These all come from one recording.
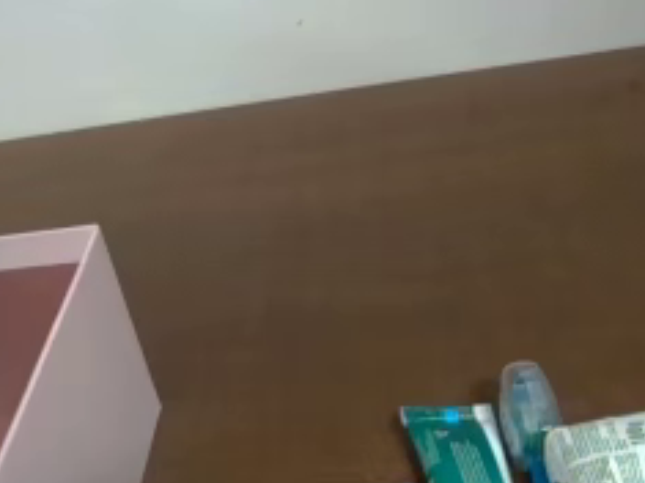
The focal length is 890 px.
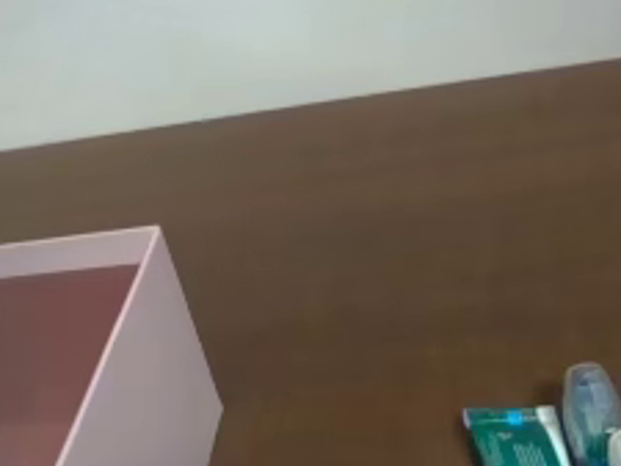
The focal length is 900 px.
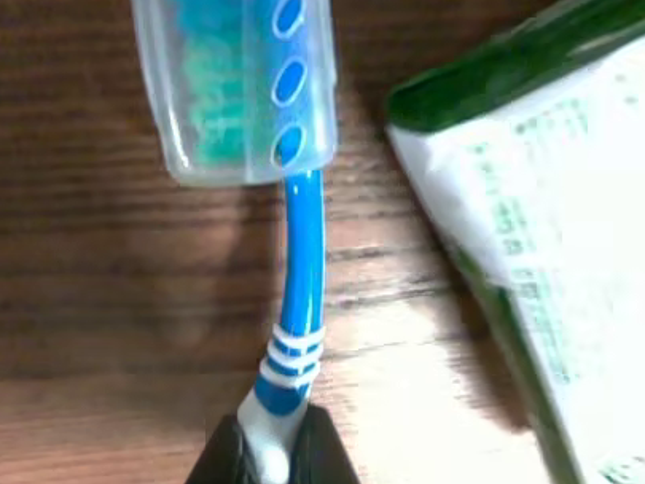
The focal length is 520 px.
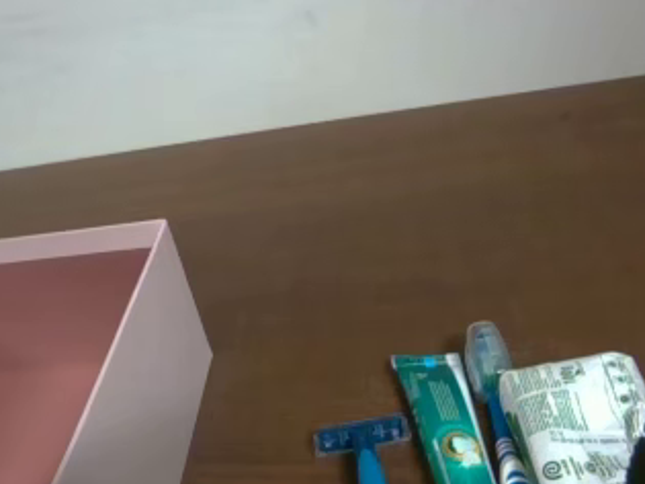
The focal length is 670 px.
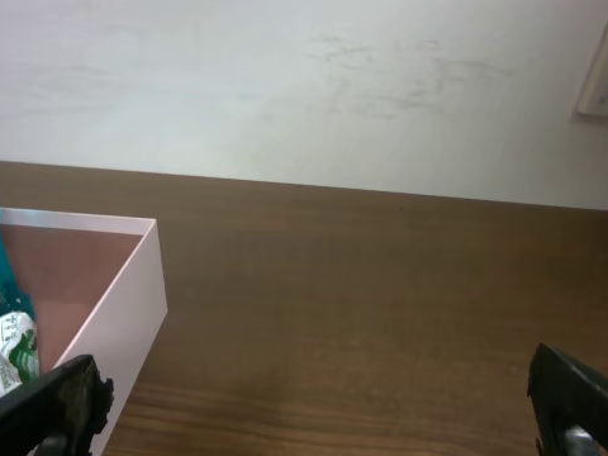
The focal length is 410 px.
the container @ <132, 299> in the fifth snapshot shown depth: 277mm
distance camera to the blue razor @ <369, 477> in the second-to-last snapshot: 273mm
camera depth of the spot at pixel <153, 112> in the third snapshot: 77mm
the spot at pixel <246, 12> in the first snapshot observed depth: 598mm
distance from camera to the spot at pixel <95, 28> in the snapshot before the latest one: 585mm
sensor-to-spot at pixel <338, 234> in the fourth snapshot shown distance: 462mm
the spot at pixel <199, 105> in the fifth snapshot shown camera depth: 583mm
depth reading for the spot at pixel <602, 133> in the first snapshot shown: 518mm
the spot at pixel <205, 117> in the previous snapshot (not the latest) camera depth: 630mm
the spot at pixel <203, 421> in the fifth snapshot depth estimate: 269mm
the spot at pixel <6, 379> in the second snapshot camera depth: 378mm
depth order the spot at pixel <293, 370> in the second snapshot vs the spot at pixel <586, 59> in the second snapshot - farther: the spot at pixel <586, 59> in the second snapshot
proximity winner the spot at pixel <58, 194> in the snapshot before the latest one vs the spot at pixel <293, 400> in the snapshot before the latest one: the spot at pixel <293, 400> in the snapshot before the latest one
